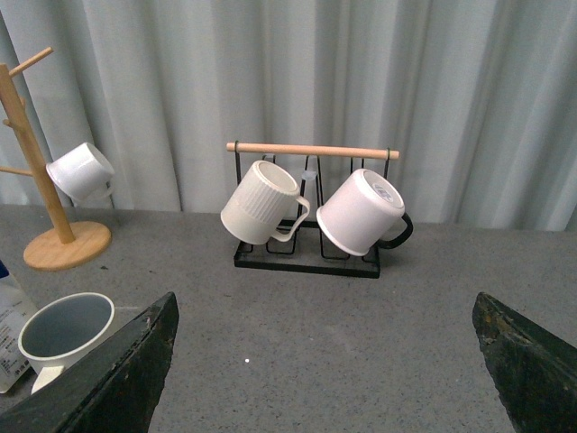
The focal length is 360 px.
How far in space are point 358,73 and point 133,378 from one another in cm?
60.6

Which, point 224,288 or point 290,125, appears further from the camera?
point 290,125

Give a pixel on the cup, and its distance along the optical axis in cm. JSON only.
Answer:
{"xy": [66, 332], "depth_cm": 36.8}

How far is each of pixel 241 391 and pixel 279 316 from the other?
0.12 metres

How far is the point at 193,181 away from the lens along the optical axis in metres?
0.70

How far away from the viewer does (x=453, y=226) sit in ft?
2.22

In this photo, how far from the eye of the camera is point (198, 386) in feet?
1.26

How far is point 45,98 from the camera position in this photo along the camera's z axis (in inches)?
23.41

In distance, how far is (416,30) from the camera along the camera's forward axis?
549mm

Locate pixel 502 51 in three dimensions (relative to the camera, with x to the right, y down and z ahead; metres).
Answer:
(0.335, -0.265, 0.558)

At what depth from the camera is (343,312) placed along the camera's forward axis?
1.573ft

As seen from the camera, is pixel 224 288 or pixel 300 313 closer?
pixel 300 313

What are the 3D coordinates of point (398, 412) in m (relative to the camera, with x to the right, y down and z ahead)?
(0.111, 0.194, 0.360)

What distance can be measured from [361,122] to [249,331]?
1.302 ft

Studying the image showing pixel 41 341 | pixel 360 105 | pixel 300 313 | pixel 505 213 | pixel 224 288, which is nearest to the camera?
pixel 41 341

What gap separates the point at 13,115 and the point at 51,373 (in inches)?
14.21

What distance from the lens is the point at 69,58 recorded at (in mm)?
585

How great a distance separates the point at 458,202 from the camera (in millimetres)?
688
